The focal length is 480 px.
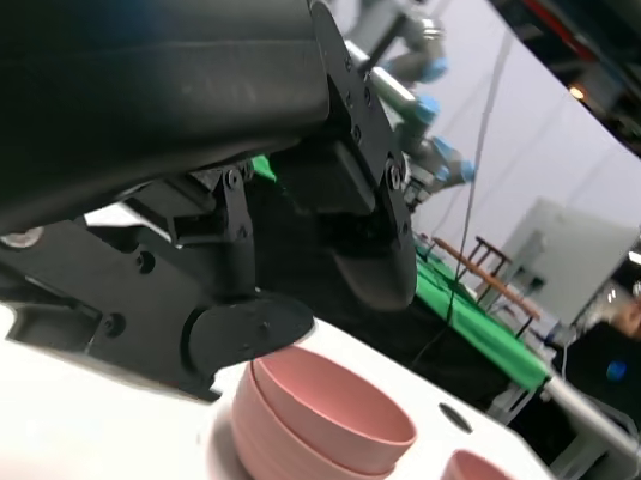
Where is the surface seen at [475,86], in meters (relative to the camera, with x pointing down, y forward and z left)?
(-0.758, 2.320, -0.763)

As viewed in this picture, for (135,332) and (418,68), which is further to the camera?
(418,68)

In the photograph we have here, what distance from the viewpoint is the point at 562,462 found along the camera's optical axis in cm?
152.1

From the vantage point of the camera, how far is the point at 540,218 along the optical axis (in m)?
1.853

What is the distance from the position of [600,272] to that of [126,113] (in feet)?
5.856

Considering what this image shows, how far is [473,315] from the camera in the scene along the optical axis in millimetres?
1191

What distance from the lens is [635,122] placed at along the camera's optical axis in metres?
2.873

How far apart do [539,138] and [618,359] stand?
4.157 ft

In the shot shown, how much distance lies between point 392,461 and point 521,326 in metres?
1.350

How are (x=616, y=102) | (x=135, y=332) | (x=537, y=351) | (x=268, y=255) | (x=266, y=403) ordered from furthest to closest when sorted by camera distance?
(x=616, y=102), (x=537, y=351), (x=268, y=255), (x=266, y=403), (x=135, y=332)

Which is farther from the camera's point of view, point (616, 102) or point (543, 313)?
point (616, 102)

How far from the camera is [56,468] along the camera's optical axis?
0.223 meters

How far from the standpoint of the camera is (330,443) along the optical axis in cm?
25.0

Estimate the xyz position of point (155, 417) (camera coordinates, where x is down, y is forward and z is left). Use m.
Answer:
(0.109, 0.294, 0.102)

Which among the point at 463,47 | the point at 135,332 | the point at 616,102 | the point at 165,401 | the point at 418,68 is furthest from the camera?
the point at 616,102

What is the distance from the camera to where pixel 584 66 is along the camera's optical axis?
106.17 inches

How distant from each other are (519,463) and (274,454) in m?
0.563

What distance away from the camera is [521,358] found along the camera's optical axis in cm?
116.6

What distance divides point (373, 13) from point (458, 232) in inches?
45.13

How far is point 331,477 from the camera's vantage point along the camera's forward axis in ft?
0.831

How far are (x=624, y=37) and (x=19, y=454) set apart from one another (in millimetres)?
3240

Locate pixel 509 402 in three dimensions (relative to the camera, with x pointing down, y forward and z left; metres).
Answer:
(0.420, 1.195, -0.488)

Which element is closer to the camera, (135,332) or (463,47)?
(135,332)
